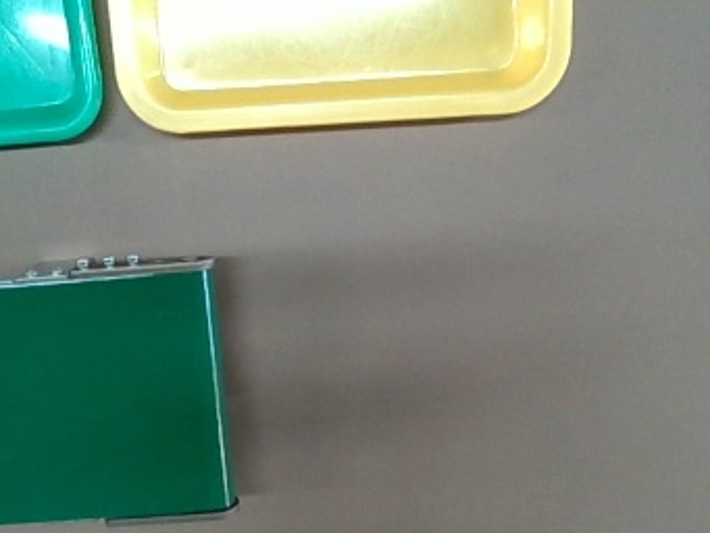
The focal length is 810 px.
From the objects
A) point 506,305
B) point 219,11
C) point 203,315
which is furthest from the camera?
point 506,305

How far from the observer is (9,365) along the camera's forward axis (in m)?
0.453

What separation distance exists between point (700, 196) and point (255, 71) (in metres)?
0.294

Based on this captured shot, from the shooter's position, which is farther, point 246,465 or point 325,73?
point 246,465

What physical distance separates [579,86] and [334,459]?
0.290 metres

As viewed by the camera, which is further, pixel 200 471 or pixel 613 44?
pixel 613 44

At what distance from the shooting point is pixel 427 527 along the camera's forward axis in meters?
0.569

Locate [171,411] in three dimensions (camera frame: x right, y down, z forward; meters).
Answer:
(-0.109, 0.086, 0.466)

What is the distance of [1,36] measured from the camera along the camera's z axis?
48.8 cm

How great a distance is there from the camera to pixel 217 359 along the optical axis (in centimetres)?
47.0

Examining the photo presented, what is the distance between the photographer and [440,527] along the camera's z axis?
0.569 metres

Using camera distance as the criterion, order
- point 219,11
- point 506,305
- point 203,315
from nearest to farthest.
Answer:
point 203,315, point 219,11, point 506,305

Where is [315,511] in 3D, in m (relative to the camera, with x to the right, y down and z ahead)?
(-0.028, 0.174, 0.560)

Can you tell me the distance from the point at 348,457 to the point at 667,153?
0.286 metres

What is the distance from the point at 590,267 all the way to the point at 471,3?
0.183m

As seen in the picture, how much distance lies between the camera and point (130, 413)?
464 mm

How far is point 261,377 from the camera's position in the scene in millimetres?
540

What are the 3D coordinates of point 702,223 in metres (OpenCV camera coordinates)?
(0.223, -0.026, 0.545)

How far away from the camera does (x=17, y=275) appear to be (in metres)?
0.515

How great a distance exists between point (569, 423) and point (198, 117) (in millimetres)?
321

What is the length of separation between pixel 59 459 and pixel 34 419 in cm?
2.9

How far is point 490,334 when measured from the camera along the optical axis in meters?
0.547

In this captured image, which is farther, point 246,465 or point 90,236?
point 246,465
